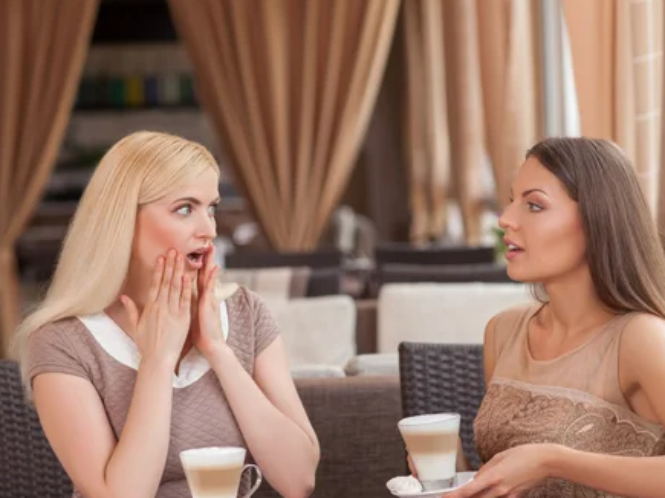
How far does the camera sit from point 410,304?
4.78m

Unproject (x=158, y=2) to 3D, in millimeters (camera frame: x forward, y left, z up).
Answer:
(13478, 1697, 2404)

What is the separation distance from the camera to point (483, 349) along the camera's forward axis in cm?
252

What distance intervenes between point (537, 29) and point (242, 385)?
448 centimetres

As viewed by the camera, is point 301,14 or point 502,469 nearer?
point 502,469

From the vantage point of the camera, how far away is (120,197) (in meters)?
2.31

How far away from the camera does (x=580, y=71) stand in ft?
12.4

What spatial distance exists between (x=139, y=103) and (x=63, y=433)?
11.6m

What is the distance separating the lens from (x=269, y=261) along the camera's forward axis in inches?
258

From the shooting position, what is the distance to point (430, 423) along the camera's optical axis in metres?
1.89

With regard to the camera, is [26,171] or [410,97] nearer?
[26,171]

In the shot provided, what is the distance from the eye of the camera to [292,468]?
7.55 ft

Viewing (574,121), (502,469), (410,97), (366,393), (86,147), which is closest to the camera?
(502,469)

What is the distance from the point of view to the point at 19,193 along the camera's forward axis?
8.52 m

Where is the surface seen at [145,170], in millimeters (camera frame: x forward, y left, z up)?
(2319, 313, 132)

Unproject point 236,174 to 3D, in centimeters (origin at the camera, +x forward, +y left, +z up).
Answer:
(853, 59, 46)

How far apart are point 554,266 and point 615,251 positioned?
0.31 ft

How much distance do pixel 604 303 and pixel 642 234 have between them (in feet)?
0.40

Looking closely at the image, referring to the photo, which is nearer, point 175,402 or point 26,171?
point 175,402

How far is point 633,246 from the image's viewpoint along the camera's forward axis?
212 cm

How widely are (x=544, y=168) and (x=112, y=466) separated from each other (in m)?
0.82

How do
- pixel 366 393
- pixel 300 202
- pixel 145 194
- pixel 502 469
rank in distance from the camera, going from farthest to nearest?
1. pixel 300 202
2. pixel 366 393
3. pixel 145 194
4. pixel 502 469

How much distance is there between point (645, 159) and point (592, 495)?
1659 millimetres
